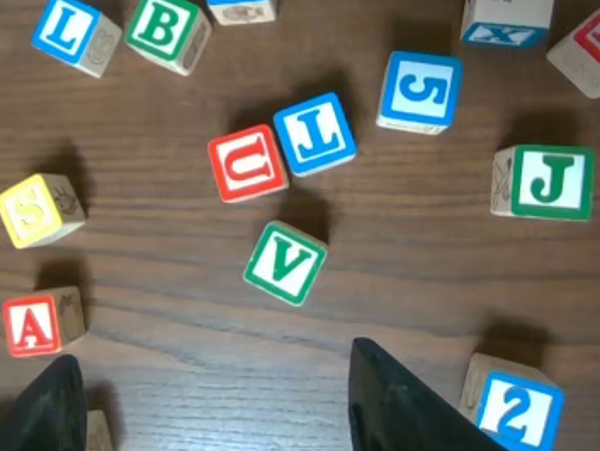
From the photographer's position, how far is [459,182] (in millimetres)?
280

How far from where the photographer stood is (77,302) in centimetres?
28.8

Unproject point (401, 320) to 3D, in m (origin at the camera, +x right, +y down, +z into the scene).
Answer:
(0.048, 0.046, 0.284)

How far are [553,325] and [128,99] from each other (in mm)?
236

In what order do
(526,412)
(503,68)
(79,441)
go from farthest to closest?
1. (503,68)
2. (526,412)
3. (79,441)

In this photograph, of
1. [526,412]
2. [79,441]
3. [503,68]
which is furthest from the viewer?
[503,68]

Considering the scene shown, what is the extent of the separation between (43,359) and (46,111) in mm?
141

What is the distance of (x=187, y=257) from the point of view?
28.9 centimetres

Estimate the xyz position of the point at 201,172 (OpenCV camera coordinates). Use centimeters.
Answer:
(-5.2, -2.8, 28.6)

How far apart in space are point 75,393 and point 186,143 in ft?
0.703

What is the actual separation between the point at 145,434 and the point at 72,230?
118mm

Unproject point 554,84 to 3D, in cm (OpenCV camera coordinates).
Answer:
(11.6, -6.6, 27.5)

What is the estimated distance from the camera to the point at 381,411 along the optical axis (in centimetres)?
8.0

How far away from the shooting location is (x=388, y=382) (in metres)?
0.081

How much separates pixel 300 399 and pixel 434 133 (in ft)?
0.480

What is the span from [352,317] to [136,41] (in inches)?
6.79

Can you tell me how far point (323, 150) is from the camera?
0.252 m

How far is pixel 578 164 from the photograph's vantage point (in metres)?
0.247

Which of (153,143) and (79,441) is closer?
(79,441)

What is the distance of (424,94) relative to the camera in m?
0.249

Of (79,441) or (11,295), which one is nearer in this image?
(79,441)

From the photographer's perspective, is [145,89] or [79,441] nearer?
[79,441]

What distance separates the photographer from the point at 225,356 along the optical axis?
290mm
